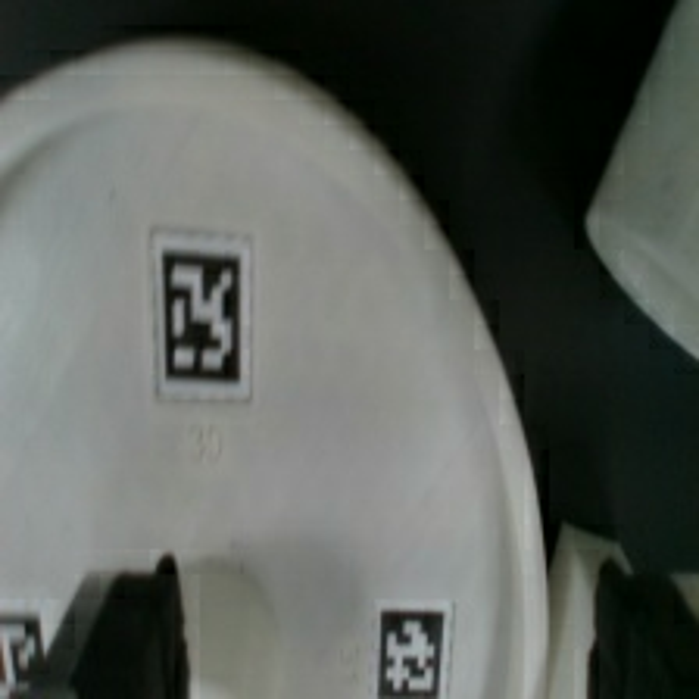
Input: I want to know how far the point at column 285, row 79 is from the camera.
[A] 62 mm
[B] 113 mm
Output: [B] 113 mm
Input: Find how much deeper the point at column 129, row 341 is than the point at column 85, row 88 in this image.
[A] 24 mm
[B] 13 mm
[C] 44 mm
Output: [A] 24 mm
Input: Which is the far one, the point at column 110, row 360 or the point at column 628, row 513?
[A] the point at column 110, row 360
[B] the point at column 628, row 513
Output: [B] the point at column 628, row 513
Input: Estimate the camera's range to the point at column 92, row 479.
[A] 34 mm
[B] 17 mm
[C] 140 mm
[D] 69 mm
Output: [C] 140 mm
Input: Is the gap between the camera and the point at column 148, row 248 smaller than 54 mm?
[A] No
[B] Yes
Output: [A] No
Input: I'd like to know the distance between the point at column 285, row 79 and the point at column 628, row 513.
[A] 129 mm
[B] 279 mm
Output: [A] 129 mm
